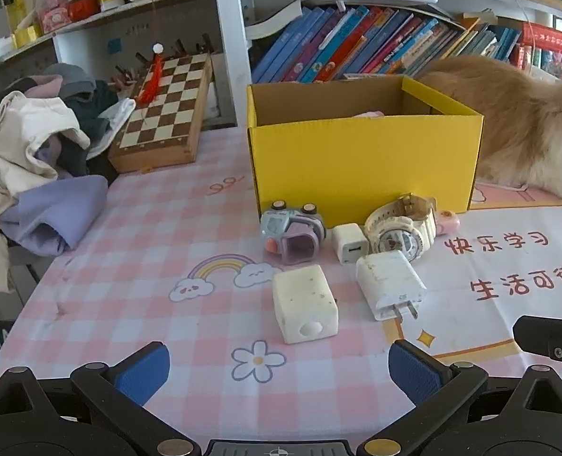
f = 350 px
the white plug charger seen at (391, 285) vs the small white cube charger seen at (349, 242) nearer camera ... The white plug charger
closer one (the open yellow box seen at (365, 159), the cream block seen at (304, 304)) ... The cream block
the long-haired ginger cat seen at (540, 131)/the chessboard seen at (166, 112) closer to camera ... The long-haired ginger cat
